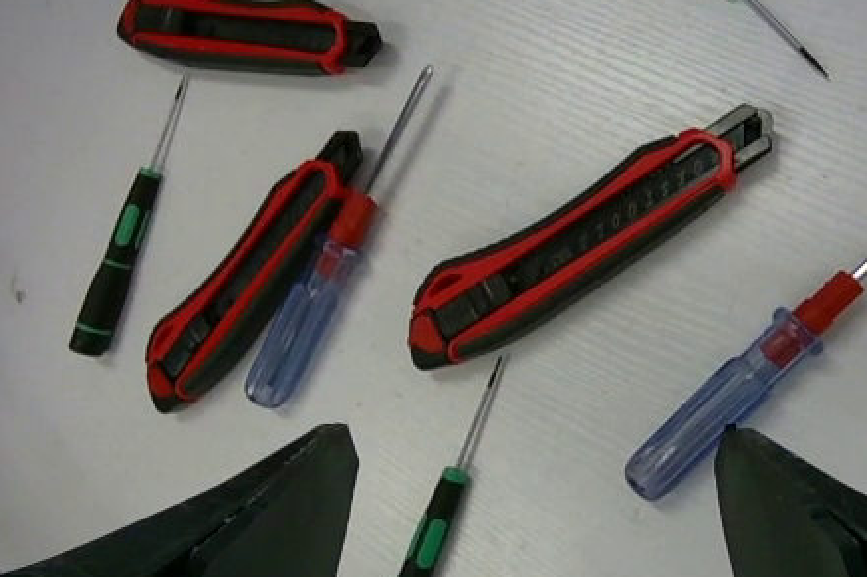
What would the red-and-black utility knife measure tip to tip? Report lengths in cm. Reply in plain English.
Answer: 15.6 centimetres.
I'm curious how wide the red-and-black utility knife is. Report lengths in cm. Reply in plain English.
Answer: Approximately 3.2 centimetres.
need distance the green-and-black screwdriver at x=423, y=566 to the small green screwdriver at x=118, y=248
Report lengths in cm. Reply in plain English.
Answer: Best guess: 22.3 centimetres.
